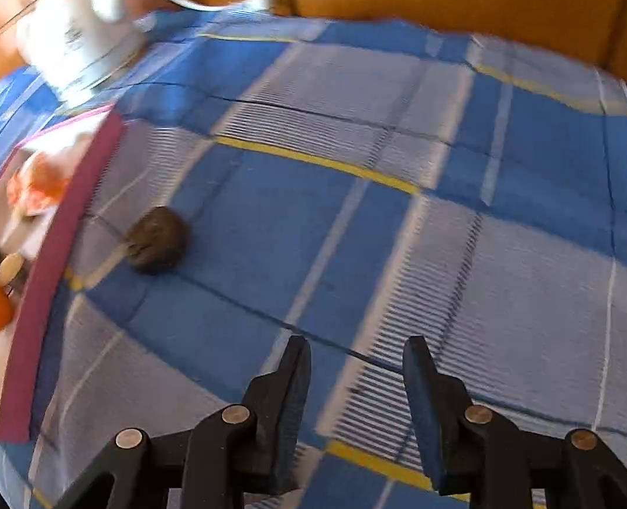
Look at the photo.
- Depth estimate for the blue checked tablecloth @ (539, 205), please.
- Its depth is about 19.5 centimeters.
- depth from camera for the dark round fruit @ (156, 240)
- Roughly 20.7 centimeters.
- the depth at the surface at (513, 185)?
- About 20.5 centimeters from the camera.
